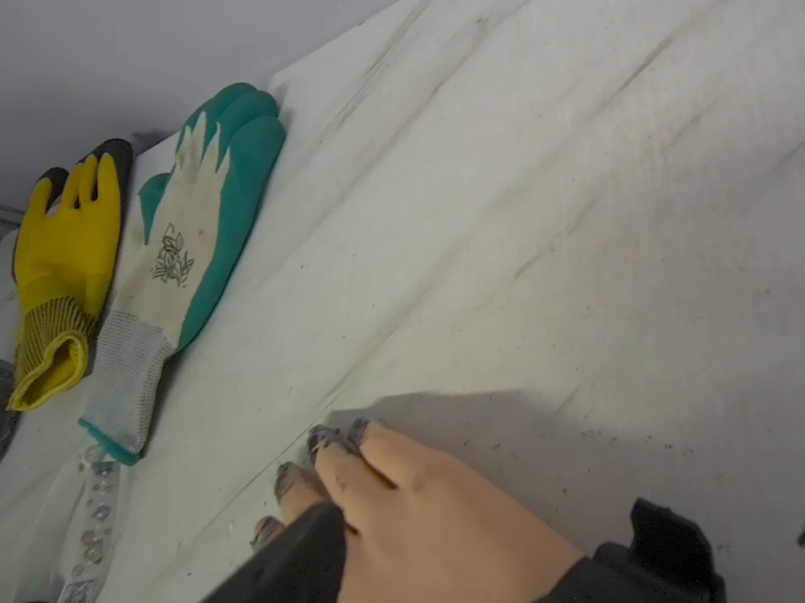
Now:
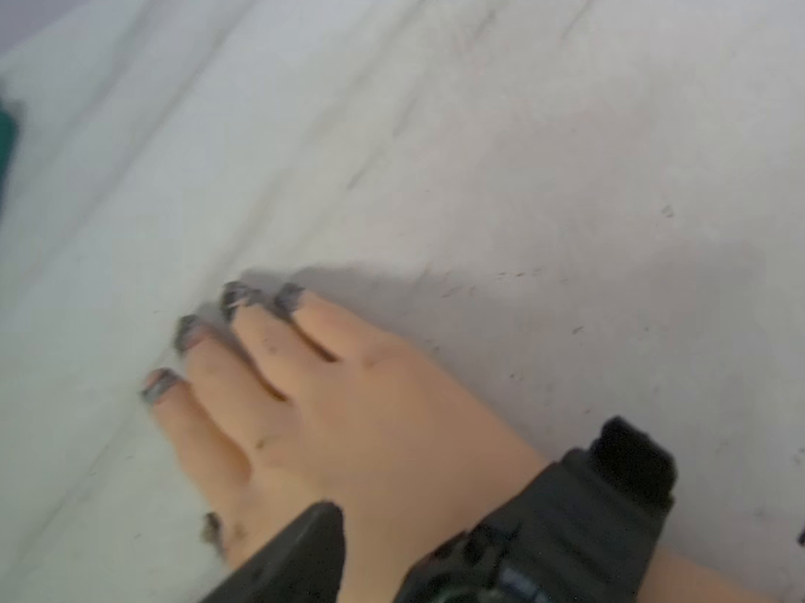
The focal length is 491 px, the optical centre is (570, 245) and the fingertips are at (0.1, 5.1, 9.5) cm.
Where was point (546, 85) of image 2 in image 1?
[744, 224]
